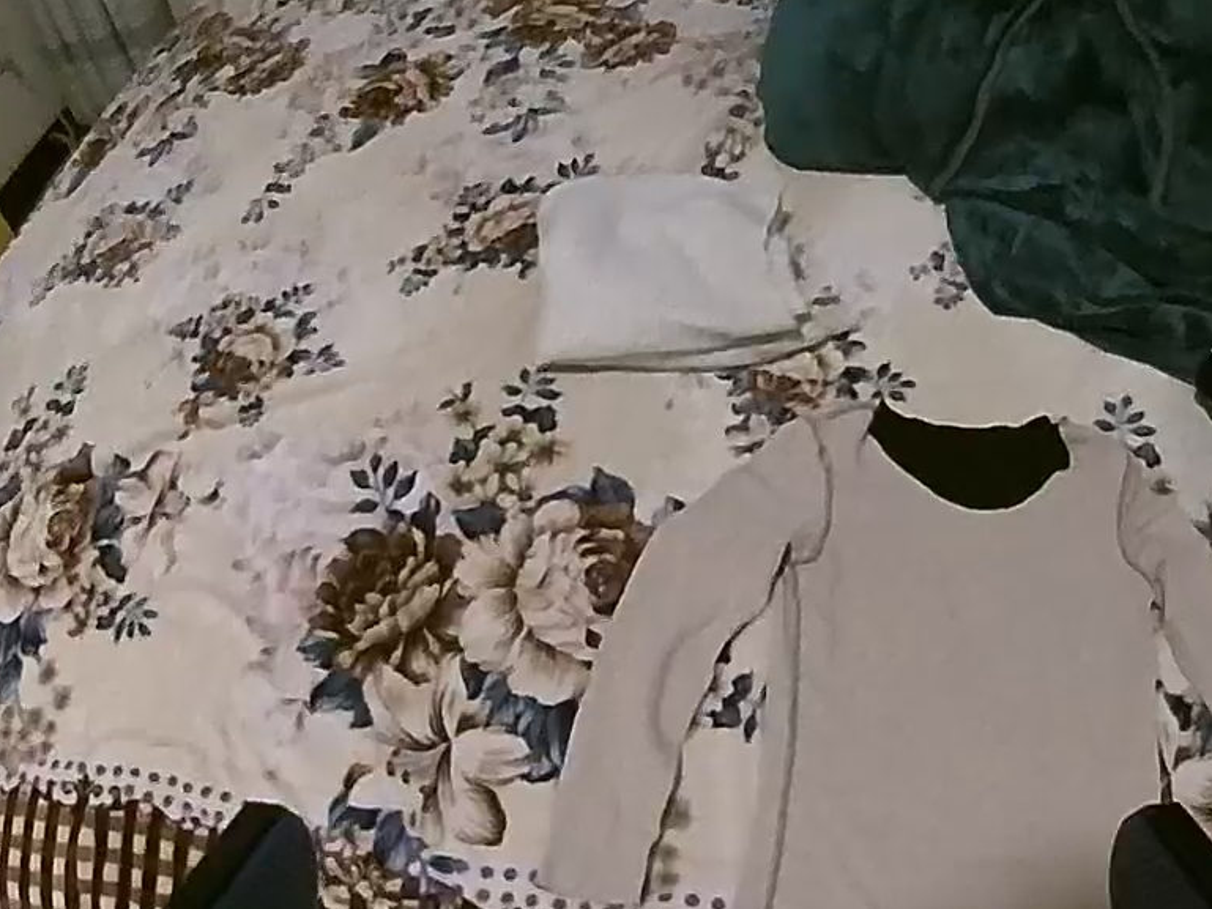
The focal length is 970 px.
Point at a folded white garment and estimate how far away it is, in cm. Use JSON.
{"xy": [670, 276], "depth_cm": 85.5}
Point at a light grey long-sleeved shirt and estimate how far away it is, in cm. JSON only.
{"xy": [954, 701], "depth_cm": 71.5}
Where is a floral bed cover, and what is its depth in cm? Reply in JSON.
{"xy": [260, 434], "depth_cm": 86.3}
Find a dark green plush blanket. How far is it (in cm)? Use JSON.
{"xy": [1111, 40], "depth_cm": 92.9}
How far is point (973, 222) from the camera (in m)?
0.961
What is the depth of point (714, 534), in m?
0.800
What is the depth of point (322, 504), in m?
0.818
